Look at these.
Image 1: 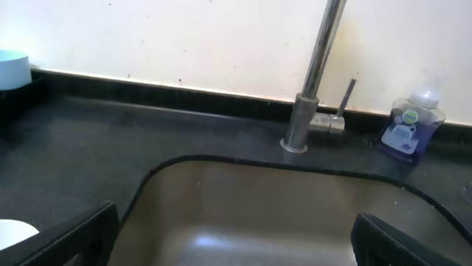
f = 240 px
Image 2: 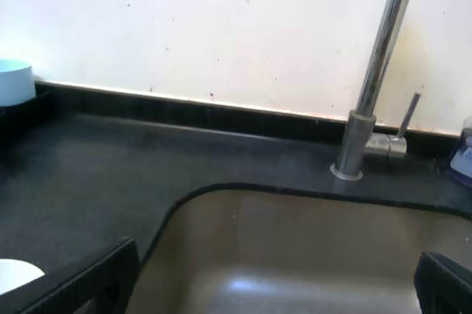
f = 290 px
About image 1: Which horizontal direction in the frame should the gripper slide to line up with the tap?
right

